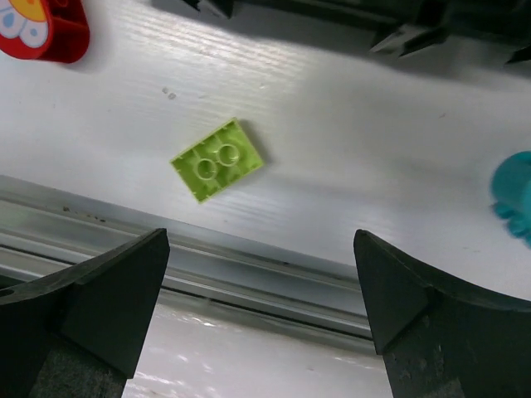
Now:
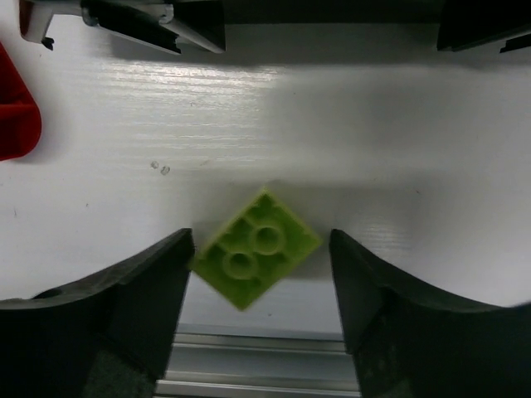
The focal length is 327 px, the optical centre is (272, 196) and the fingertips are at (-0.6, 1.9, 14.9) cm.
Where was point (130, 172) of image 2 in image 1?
[146, 92]
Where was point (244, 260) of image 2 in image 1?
[208, 166]
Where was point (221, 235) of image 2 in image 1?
[197, 144]
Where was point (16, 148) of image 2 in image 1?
[66, 55]
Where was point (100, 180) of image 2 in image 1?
[123, 93]
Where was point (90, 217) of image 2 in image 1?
[108, 119]
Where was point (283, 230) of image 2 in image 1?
[239, 150]
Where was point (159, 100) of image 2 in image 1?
[178, 44]
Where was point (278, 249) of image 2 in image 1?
[233, 163]
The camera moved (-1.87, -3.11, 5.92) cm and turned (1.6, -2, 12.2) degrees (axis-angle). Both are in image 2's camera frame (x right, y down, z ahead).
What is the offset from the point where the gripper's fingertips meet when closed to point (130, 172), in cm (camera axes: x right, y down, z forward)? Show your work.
In image 1: (146, 92)
Lens distortion: small
Without the rotation = (146, 92) rotated by (-1.6, 2, -12.2) degrees = (142, 130)
Parallax in y = 130 − 172 = -42 px
Pixels from centre = 130 − 196 = -66 px
Depth = (focal length × move down − pixels from centre × move ahead) ÷ parallax = (327 × (-3.11) − (-66) × 5.92) ÷ (-42) = (-1016.97 − (-390.72)) ÷ (-42) = -626.25 ÷ (-42) = 14.9 cm
Right of the camera = (x − centre x) × depth ÷ focal length = (130 − 272) × 14.9 ÷ 327 = -6.5 cm
Down from the camera = (y − centre y) × depth ÷ focal length = (172 − 196) × 14.9 ÷ 327 = -1.1 cm
Offset = (right, down, depth) − fingertips = (-6.5, -1.1, 14.9) − (-0.6, 1.9, 14.9) = (-5.9, -3.0, 0.0) cm
Between the fingers? no
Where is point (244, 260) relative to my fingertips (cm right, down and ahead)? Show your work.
In image 1: (208, 166)
Lens distortion: small
Without the rotation = (208, 166) rotated by (-1.6, 2, -12.2) degrees = (216, 188)
Parallax in y = 188 − 260 = -72 px
Pixels from centre = 188 − 196 = -8 px
Depth = (focal length × move down − pixels from centre × move ahead) ÷ parallax = (327 × (-3.11) − (-8) × 5.92) ÷ (-72) = (-1016.97 − (-47.36)) ÷ (-72) = -969.61 ÷ (-72) = 13.5 cm
Right of the camera = (x − centre x) × depth ÷ focal length = (244 − 272) × 13.5 ÷ 327 = -1.2 cm
Down from the camera = (y − centre y) × depth ÷ focal length = (260 − 196) × 13.5 ÷ 327 = 2.6 cm
Offset = (right, down, depth) − fingertips = (-1.2, 2.6, 13.5) − (-0.6, 1.9, 14.9) = (-0.6, 0.7, -1.4) cm
Between the fingers? yes
